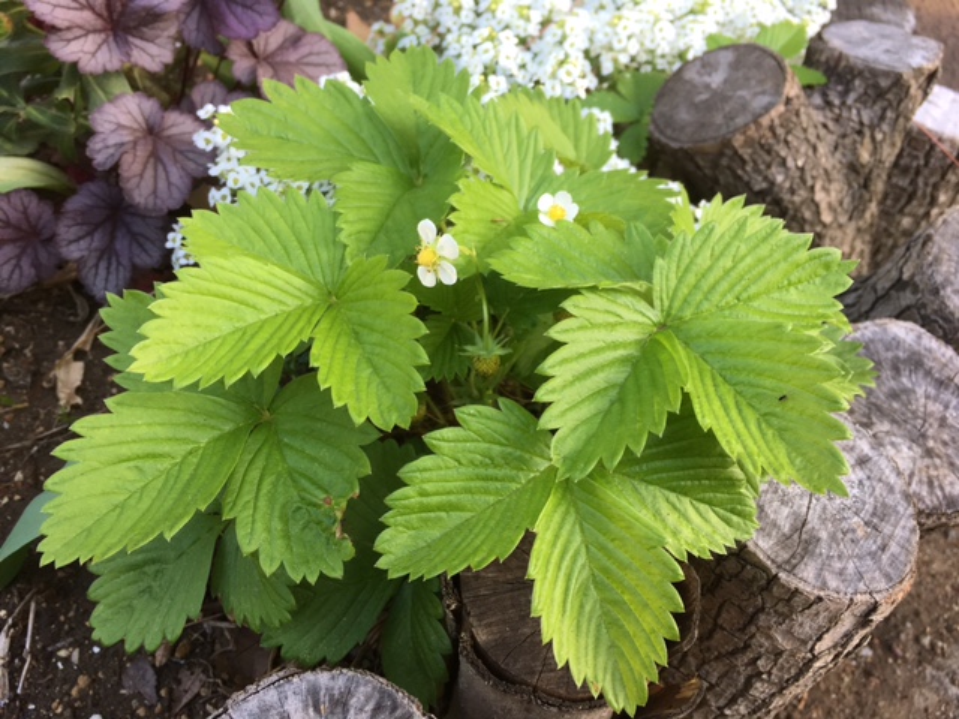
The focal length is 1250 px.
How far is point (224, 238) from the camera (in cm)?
36.5
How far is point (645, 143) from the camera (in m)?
0.577
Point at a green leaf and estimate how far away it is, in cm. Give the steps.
Position in the image: (604, 590)
Edge pixels: (577, 483), (631, 713)
Size in pixels = √((631 - 577)² + (713 - 483)²) = 236 px
Actual size ≈ 6.3 cm
Distance = focal length · actual size / size in pixels = 1250 · 6.3 / 236 = 33.4 cm
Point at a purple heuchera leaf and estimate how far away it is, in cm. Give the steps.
Position in the image: (147, 150)
Edge pixels: (102, 105), (189, 193)
Size in pixels = √((189 - 102)² + (193 - 105)²) = 124 px
Actual size ≈ 4.8 cm
Distance = focal length · actual size / size in pixels = 1250 · 4.8 / 124 = 48.4 cm
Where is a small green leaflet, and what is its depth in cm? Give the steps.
Position in the image: (141, 472)
Edge pixels: (41, 542), (244, 402)
Size in pixels = √((244 - 41)² + (542 - 402)²) = 247 px
Actual size ≈ 6.9 cm
Distance = focal length · actual size / size in pixels = 1250 · 6.9 / 247 = 34.9 cm
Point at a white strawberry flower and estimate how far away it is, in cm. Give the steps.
Position in the image: (435, 255)
Edge pixels: (429, 220), (444, 283)
Size in pixels = √((444 - 429)² + (283 - 220)²) = 65 px
Actual size ≈ 1.8 cm
Distance = focal length · actual size / size in pixels = 1250 · 1.8 / 65 = 34.6 cm
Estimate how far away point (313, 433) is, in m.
0.359
